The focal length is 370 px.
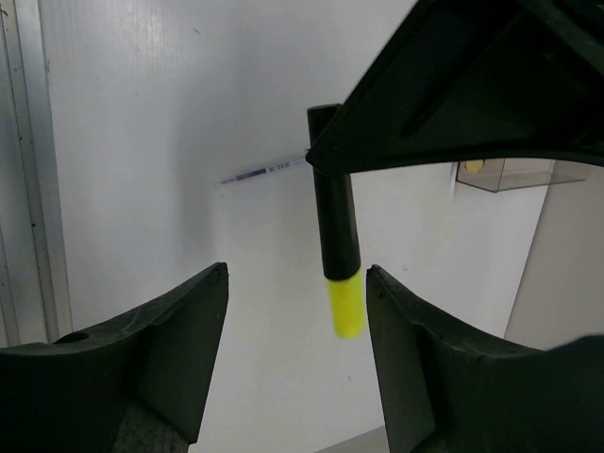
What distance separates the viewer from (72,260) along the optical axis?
32.1cm

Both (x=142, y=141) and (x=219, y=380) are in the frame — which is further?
(x=219, y=380)

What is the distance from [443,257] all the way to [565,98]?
46.5cm

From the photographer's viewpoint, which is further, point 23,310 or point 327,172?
point 23,310

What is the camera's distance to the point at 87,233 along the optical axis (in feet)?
1.05

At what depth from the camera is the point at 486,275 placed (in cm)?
62.4

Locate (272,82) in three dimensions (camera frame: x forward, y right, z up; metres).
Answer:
(0.354, -0.036, 0.135)

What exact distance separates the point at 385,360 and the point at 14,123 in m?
0.32

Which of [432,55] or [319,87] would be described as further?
[319,87]

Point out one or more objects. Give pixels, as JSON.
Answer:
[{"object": "clear brownish-tinted plastic boxes", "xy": [514, 176]}]

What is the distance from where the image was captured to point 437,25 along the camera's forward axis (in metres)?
0.11

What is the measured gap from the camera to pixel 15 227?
0.986 ft

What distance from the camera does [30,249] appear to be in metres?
0.31

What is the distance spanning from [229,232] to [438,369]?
0.34 m

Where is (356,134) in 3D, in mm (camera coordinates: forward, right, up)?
(135, 17, 32)

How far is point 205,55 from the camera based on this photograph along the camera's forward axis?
32.0 cm

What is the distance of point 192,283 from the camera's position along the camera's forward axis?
0.11m

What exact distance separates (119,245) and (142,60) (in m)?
0.16
